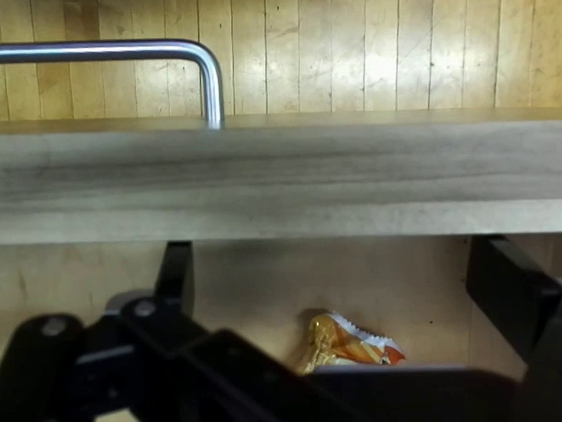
Operator: quick q: the spot at x=531, y=344 under 10 centimeters from the cam? Write 1 for yes and 0 for no.
Robot: 0
Operator: quick q: the spot at x=561, y=288 under 6 centimeters from the cam? Write 1 for yes and 0 for no.
Robot: 0
Operator: quick q: the spot at x=107, y=401 under 8.1 centimeters from the cam? Write 1 for yes and 0 for no.
Robot: 0
Operator: quick q: the spot at x=336, y=404 under 10 centimeters from the cam? Write 1 for yes and 0 for no.
Robot: 1
Operator: quick q: the spot at x=420, y=52 under 200 centimeters from the cam? Write 1 for yes and 0 for no.
Robot: 1
